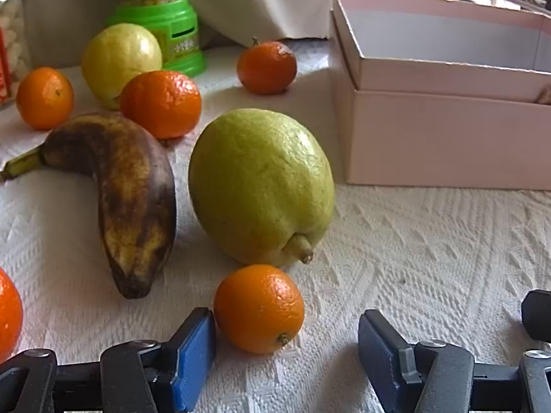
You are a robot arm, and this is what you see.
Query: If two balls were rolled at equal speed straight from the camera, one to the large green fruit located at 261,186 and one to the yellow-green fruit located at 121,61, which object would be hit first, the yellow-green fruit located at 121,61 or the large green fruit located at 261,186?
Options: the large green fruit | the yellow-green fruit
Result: the large green fruit
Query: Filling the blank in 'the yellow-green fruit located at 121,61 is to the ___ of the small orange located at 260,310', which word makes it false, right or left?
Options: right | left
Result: right
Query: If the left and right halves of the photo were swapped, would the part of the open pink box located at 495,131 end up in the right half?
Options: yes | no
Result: no
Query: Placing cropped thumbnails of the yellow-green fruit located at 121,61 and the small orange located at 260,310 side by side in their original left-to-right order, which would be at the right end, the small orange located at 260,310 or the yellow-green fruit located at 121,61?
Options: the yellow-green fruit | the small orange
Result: the small orange
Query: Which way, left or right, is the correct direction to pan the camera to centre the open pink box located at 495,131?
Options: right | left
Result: right
